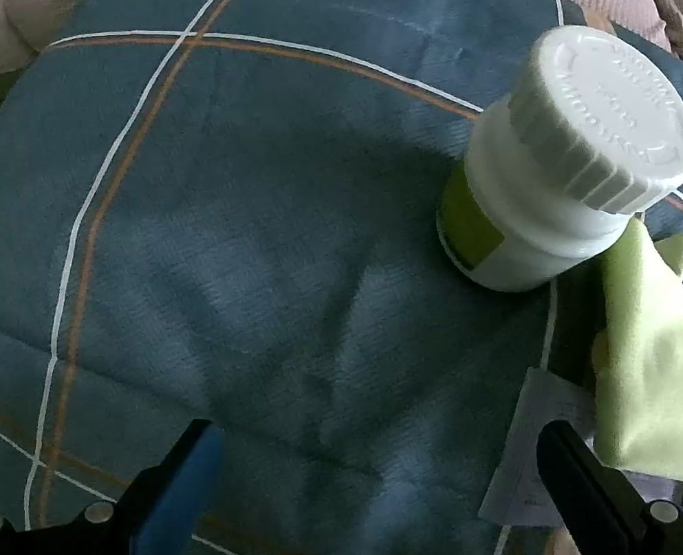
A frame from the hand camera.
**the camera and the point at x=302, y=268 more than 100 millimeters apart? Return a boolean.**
true

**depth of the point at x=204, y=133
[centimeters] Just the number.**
16.4

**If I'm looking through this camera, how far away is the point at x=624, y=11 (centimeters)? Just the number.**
24.1

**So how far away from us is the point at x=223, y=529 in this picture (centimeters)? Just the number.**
12.8

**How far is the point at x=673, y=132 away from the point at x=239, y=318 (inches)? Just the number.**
5.7

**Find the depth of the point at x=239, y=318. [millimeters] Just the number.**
148

